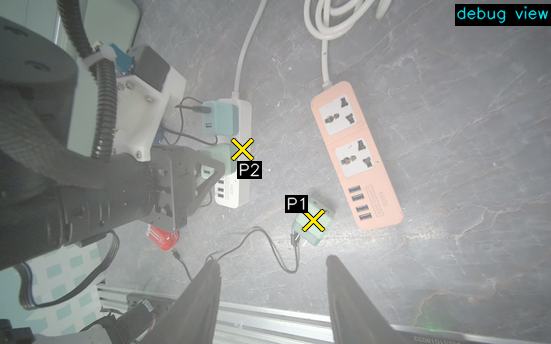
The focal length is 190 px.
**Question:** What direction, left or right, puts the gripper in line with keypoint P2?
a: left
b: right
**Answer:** a

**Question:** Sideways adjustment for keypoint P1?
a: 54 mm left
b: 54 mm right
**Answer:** b

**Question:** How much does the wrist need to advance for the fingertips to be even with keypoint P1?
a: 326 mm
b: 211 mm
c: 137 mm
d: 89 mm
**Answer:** c

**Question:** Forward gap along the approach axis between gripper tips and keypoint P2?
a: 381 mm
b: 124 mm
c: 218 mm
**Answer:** c

